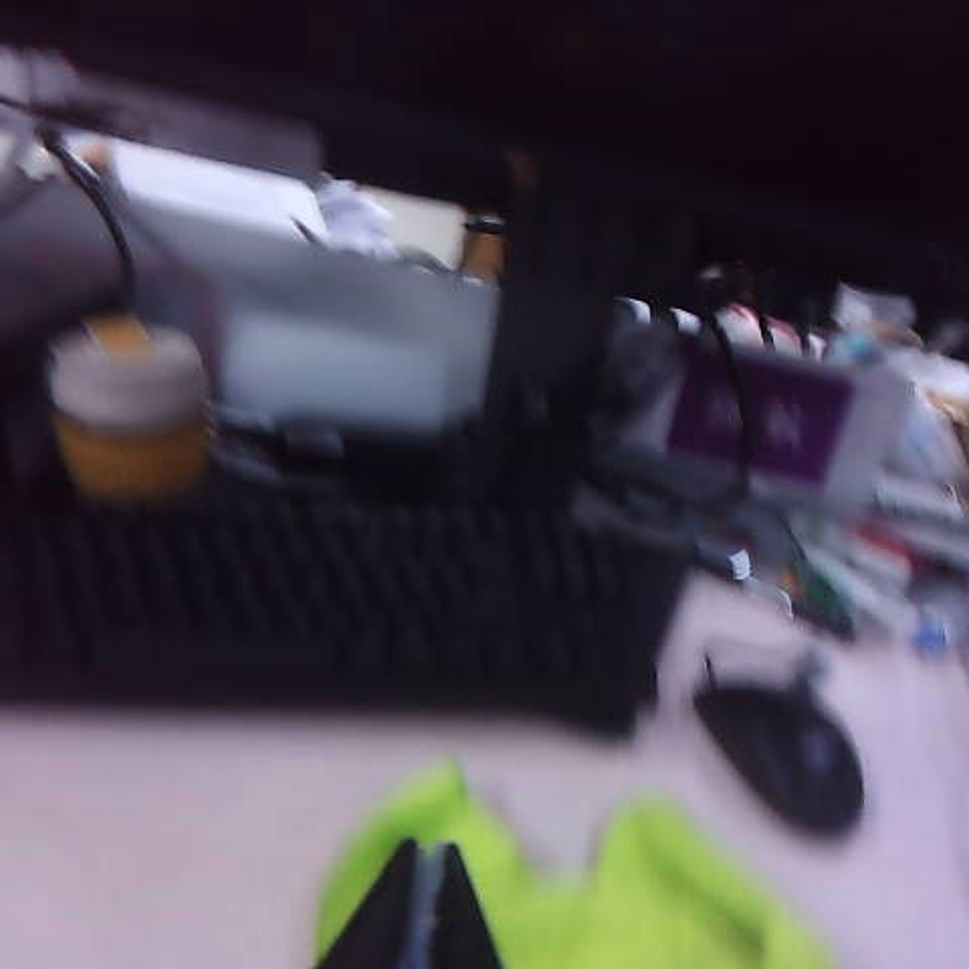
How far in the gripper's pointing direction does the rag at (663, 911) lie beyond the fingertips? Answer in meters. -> 0.170 m forward.
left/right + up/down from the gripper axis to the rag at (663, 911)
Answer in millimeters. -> It's 64 mm to the right and 240 mm down in the gripper's frame.
